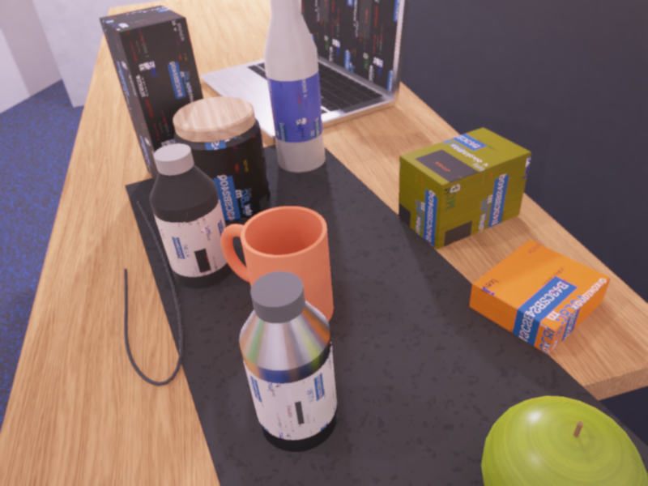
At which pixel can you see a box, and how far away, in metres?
(153,72), 0.544 metres

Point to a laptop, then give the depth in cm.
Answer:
[344,61], 86.1 cm

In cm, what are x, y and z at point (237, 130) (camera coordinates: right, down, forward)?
(-8.5, -11.1, 51.4)

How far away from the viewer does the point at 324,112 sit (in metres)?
0.751

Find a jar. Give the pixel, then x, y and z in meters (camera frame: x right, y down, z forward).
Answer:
(227, 151), at (-0.096, -0.090, 0.515)

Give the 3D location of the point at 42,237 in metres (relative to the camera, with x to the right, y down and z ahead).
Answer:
(-1.021, -0.019, 1.894)

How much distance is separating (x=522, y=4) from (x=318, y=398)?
0.872 metres

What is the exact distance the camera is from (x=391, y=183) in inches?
24.04

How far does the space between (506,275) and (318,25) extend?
0.639m

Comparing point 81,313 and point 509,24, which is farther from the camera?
point 509,24

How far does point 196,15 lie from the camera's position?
1297 millimetres

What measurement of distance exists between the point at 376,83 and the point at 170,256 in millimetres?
470

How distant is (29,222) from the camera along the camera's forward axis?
1982 mm

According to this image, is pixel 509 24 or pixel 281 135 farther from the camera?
pixel 509 24

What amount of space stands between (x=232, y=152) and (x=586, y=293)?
341 millimetres

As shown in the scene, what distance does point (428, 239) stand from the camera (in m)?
0.515

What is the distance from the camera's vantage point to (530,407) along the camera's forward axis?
0.939ft

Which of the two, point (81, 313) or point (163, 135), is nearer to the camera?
point (81, 313)

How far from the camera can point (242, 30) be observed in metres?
1.164

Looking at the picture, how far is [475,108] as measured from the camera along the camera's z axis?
3.830 ft
